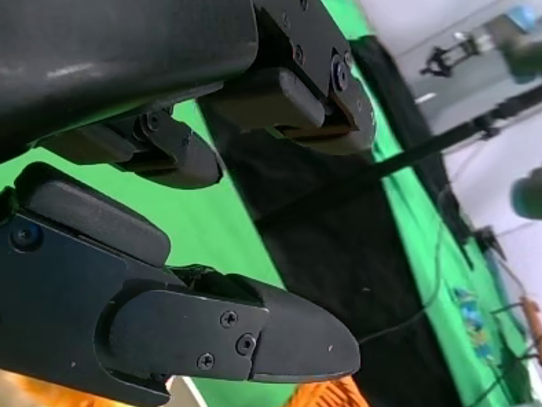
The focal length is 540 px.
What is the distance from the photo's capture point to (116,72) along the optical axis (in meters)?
0.06

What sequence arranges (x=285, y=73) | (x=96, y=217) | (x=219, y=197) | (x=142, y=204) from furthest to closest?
1. (x=219, y=197)
2. (x=142, y=204)
3. (x=285, y=73)
4. (x=96, y=217)

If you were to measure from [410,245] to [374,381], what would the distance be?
0.769 feet

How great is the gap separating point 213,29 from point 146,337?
4.3 cm

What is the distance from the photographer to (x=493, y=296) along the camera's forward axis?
130.4 cm

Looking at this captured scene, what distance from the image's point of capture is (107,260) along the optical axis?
0.242 ft

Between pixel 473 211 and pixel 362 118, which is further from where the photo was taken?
pixel 473 211

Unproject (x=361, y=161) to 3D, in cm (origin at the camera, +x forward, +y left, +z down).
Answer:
(81.1, -13.5, -6.3)

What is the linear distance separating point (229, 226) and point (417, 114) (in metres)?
0.84

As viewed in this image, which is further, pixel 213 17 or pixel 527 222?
pixel 527 222

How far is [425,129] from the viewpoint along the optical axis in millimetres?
1238

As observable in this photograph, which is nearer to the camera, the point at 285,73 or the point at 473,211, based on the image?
the point at 285,73

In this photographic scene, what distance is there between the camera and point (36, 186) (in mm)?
70

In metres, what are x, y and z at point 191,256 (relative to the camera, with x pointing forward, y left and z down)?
(0.460, 0.067, 0.045)

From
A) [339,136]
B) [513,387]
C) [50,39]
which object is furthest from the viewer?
[513,387]

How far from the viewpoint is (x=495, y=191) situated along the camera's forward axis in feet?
6.20

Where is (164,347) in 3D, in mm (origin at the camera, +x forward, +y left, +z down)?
(78, 15, 21)

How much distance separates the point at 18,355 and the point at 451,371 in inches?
34.02

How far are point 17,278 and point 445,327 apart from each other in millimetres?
843

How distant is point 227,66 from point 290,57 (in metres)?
0.03

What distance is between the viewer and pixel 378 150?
2.855ft

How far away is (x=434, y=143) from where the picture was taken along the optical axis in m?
0.75

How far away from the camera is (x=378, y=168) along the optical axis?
0.78 metres
